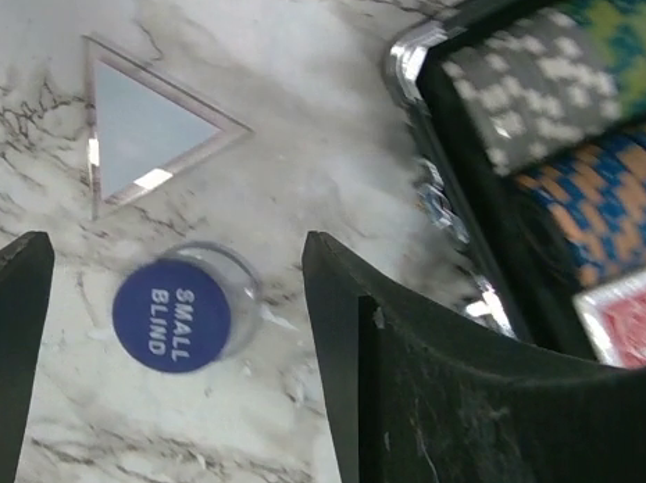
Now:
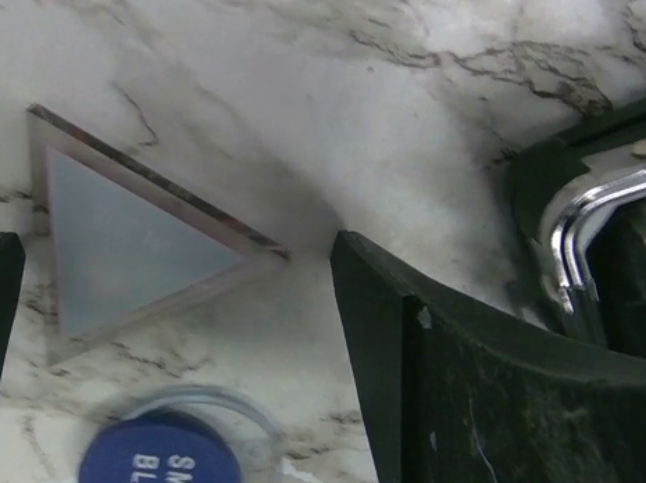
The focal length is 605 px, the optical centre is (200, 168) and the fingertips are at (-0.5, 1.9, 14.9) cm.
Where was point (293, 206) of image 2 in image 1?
[251, 96]
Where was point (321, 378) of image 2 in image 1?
[283, 232]
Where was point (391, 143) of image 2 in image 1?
[311, 49]
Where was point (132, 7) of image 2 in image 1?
out of view
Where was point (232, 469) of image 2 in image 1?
[225, 311]
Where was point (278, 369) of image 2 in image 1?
[252, 227]
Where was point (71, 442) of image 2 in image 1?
[108, 291]
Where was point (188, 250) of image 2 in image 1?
[185, 128]
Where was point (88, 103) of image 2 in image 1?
[119, 34]
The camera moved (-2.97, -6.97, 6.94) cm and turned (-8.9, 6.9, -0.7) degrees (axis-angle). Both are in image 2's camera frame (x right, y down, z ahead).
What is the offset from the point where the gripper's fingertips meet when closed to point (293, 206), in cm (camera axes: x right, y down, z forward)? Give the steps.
Same point in image 1: (251, 96)
Lens distortion: small
With the camera's turn undone = (251, 96) rotated by (8.9, -6.9, 0.7) degrees = (180, -1)
Parallax in y = -1 - 206 = -207 px
Pixels from centre = -1 - 168 = -169 px
Depth = (focal length · move down - pixels from centre · move ahead) / parallax = (605 · (-6.97) - (-169) · 6.94) / (-207) = (-4216.85 - (-1172.86)) / (-207) = -3043.99 / (-207) = 14.7 cm
Right of the camera = (x - centre x) · depth / focal length = (293 - 200) · 14.7 / 605 = 2.3 cm
Down from the camera = (y - centre y) · depth / focal length = (206 - 168) · 14.7 / 605 = 0.9 cm
Offset = (right, down, depth) - fingertips = (2.3, 0.9, 14.7) - (-0.5, 1.9, 14.9) = (2.8, -1.0, -0.2) cm
Is that point where the fingertips would close? maybe
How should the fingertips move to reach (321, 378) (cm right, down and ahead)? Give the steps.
Same point in image 1: (283, 232)
Lens distortion: small
With the camera's turn undone = (283, 232) rotated by (8.9, -6.9, 0.7) degrees = (209, 138)
Parallax in y = 138 - 378 = -240 px
Pixels from centre = 138 - 168 = -30 px
Depth = (focal length · move down - pixels from centre · move ahead) / parallax = (605 · (-6.97) - (-30) · 6.94) / (-240) = (-4216.85 - (-208.2)) / (-240) = -4008.65 / (-240) = 16.7 cm
Right of the camera = (x - centre x) · depth / focal length = (321 - 200) · 16.7 / 605 = 3.3 cm
Down from the camera = (y - centre y) · depth / focal length = (378 - 168) · 16.7 / 605 = 5.8 cm
Offset = (right, down, depth) - fingertips = (3.3, 5.8, 16.7) - (-0.5, 1.9, 14.9) = (3.8, 3.9, 1.8) cm
Is that point where the fingertips would close? no
